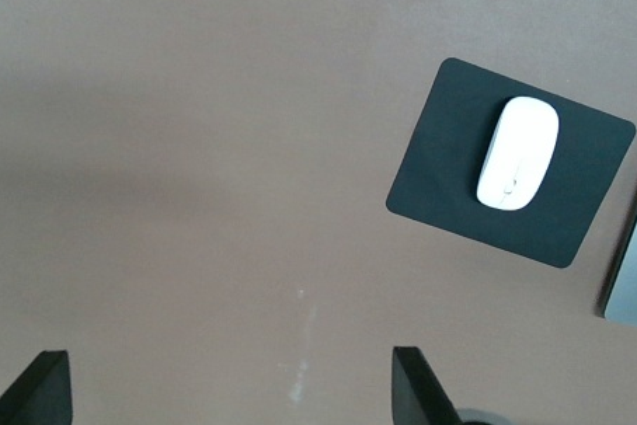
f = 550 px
<question>Estimate the sideways and vertical offset of the mouse from the gripper's line of sight.</question>
<answer>245 mm right, then 31 mm up</answer>
<question>How far is the mouse in front of your fingers, counting only the gripper's forward direction?</question>
<answer>approximately 356 mm</answer>
